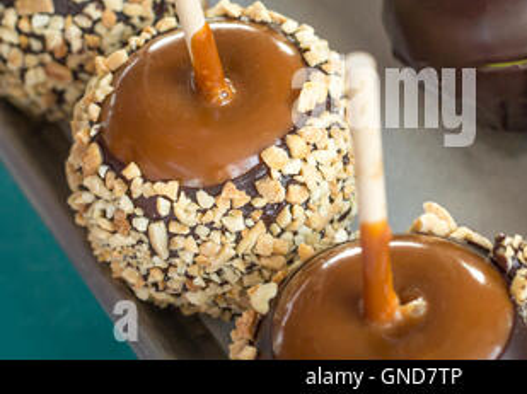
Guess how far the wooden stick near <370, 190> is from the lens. 37.7 cm from the camera.
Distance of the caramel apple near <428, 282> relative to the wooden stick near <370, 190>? Looks like 4.6 cm.
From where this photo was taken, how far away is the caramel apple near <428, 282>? Roughly 41.3 cm.
